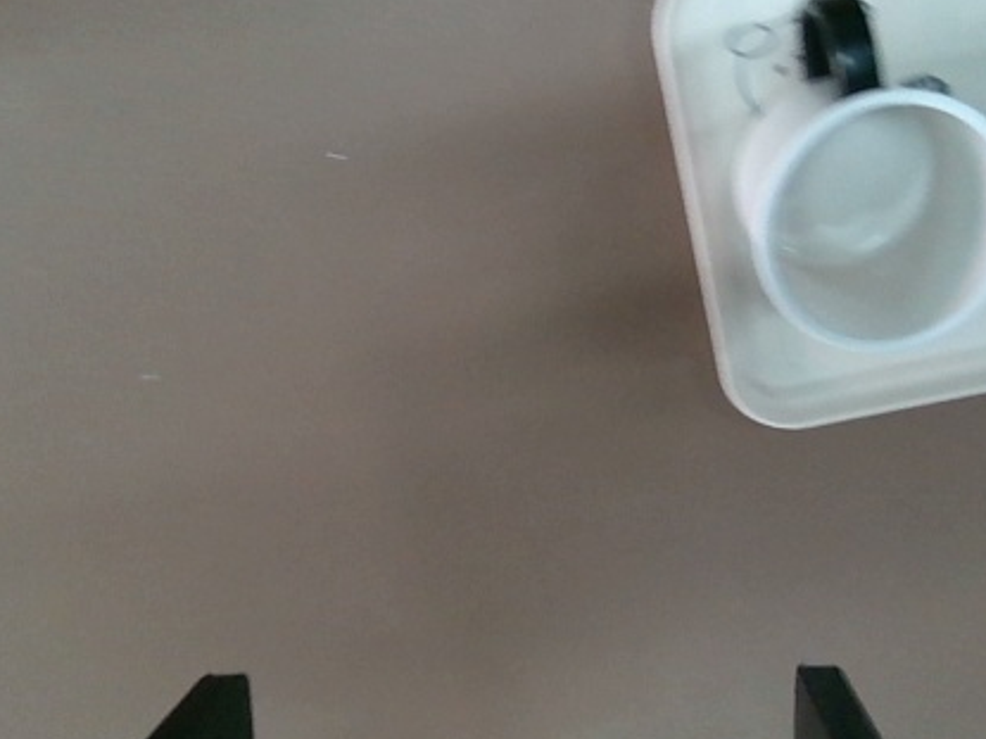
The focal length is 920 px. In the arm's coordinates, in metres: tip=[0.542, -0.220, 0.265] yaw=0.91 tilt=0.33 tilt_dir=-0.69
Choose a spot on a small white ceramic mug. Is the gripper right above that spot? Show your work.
Small white ceramic mug: pixel (877, 196)
Going straight down, the gripper lands at: (565, 237)
Gap right in the image ~ 0.138 m
Gap up in the image ~ 0.016 m
Image right, in the arm's axes = (cos(yaw), sin(yaw)) = (cos(0.91), sin(0.91)) = (0.614, 0.790)
Image up, in the arm's axes = (-sin(yaw), cos(yaw)) = (-0.790, 0.614)
Move = gap right * image right + gap up * image up = 0.138 * (0.614, 0.790) + 0.016 * (-0.790, 0.614) = (0.072, 0.119) m
Target = tip + move = (0.542, -0.220) + (0.072, 0.119) = (0.614, -0.101) m
Distance to move = sqrt(0.072**2 + 0.119**2) = 0.139 m
Lined up (within 0.02 m)? 0.139 >= 0.02, so no
